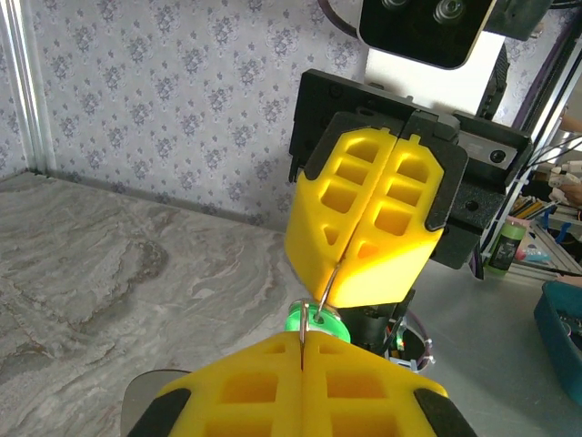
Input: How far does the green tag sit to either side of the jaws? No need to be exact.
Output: I'd say 1 centimetre right.
